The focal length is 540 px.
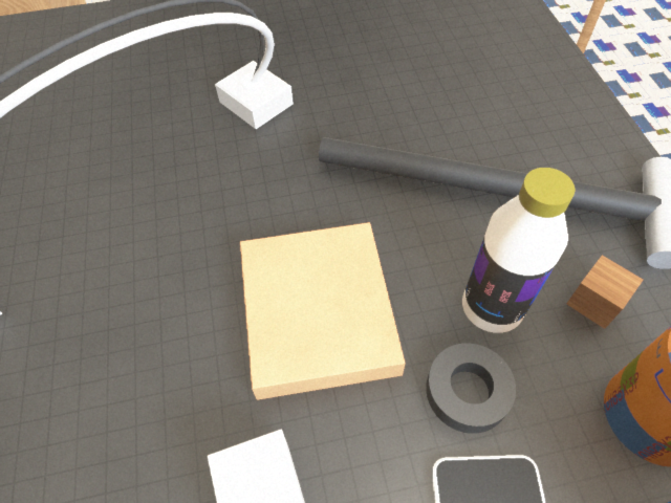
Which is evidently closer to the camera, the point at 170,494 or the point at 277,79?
the point at 170,494

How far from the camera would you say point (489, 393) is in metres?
0.414

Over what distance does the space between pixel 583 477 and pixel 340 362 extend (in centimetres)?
18.9

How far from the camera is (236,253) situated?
49.3 cm

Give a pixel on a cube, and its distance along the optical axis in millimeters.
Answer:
[604, 291], 423 millimeters

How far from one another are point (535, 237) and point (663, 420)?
0.456ft

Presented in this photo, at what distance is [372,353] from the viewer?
0.408 meters

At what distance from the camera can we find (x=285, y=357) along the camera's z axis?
40.7 cm

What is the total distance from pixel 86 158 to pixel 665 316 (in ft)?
1.854

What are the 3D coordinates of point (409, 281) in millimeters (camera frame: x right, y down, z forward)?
(65, 26, 472)

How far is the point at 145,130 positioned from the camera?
584 mm

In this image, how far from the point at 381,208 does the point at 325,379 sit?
18.5 cm

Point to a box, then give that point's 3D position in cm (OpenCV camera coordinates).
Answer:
[318, 311], at (-1.4, 4.8, 42.8)

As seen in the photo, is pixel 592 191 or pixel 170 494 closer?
pixel 170 494

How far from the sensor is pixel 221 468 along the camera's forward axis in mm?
343

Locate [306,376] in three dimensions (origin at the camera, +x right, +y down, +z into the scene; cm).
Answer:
(-2.1, 9.2, 39.9)

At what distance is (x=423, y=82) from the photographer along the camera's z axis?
2.023 ft

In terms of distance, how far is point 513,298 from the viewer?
0.394m

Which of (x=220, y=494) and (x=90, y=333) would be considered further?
(x=90, y=333)

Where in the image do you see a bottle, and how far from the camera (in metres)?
(519, 252), 0.352 metres
